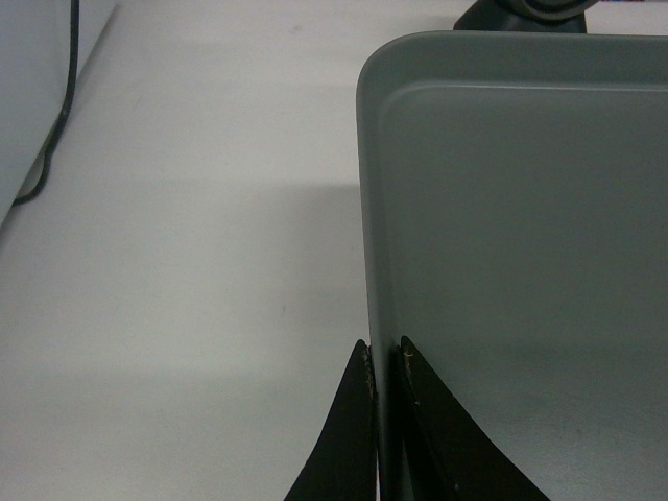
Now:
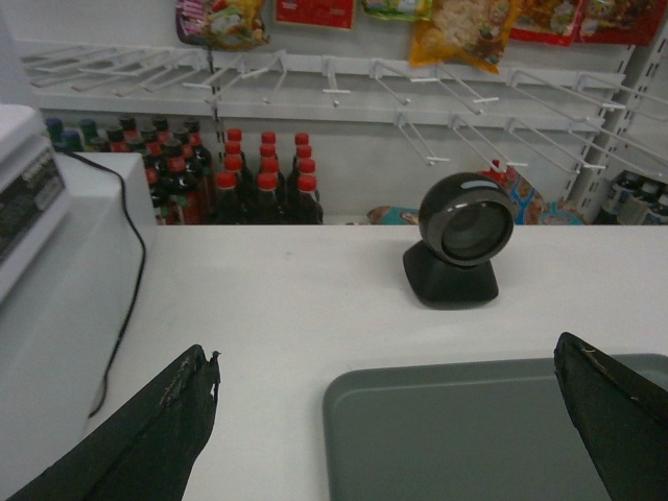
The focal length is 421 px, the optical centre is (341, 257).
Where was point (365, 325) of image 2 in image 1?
hidden
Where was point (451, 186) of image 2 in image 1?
out of view
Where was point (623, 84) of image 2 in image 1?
out of view
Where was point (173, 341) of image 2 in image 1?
[138, 121]
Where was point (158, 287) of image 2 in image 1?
[122, 62]
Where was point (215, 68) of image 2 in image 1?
out of view
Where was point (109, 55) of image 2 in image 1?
out of view
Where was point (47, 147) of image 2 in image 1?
out of view
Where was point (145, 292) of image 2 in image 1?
[104, 67]
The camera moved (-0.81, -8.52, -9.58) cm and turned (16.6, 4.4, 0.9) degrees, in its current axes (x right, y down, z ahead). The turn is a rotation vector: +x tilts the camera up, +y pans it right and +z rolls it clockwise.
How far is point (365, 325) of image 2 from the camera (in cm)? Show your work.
In image 1: hidden, so can't triangulate
Depth ≈ 42.5 cm
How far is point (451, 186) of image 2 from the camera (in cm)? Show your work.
In image 1: out of view, so can't triangulate
Depth ≈ 40.5 cm
